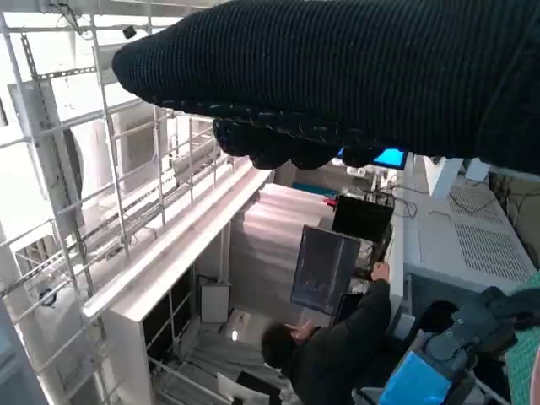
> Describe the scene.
The view is tilted and shows an indoor workspace with a white wire grid on the left and screens near the middle. A dark-haired person in dark clothing is by the screens, and a large black ribbed shape fills the top. Part of some dark equipment with a bright blue patch is at the lower right.
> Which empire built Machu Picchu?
The Inca Empire built Machu Picchu.
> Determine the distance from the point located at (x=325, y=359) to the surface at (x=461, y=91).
The distance is about 129.2 cm.
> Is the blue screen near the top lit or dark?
The blue screen is lit.
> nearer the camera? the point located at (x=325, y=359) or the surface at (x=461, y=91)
The surface at (x=461, y=91) is closest.
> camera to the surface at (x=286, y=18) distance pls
It's 6.6 cm away.
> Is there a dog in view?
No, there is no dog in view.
